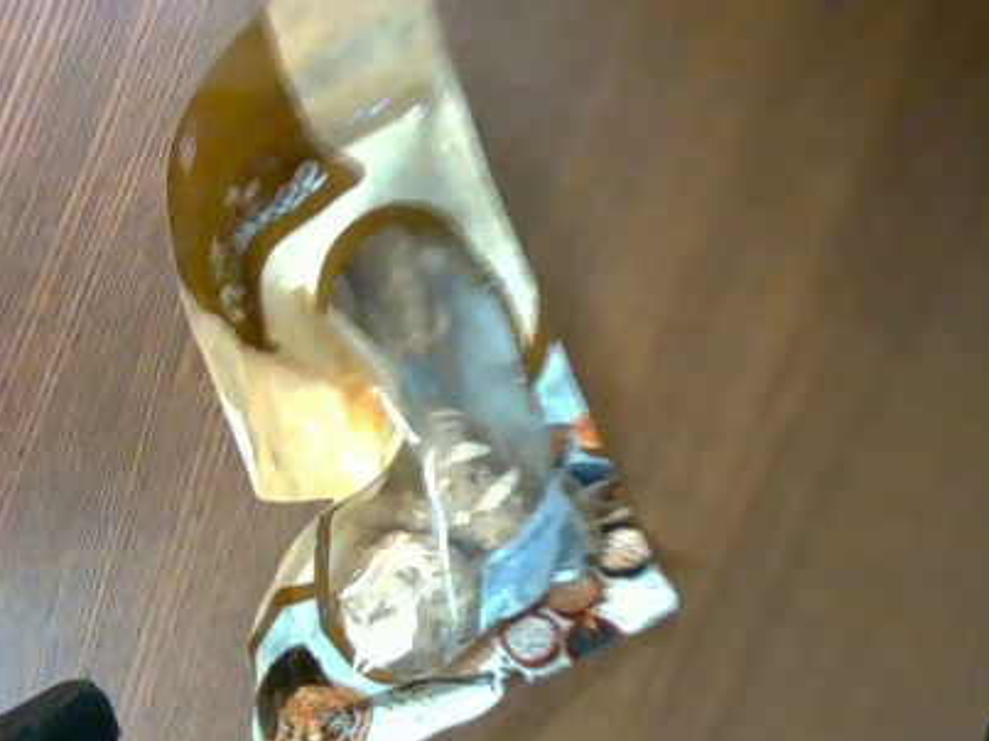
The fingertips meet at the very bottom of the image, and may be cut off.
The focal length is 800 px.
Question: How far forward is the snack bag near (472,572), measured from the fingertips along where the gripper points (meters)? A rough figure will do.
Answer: 0.12 m

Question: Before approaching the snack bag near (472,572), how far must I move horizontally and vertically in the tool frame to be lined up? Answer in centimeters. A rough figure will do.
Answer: 3 cm to the left; 6 cm down

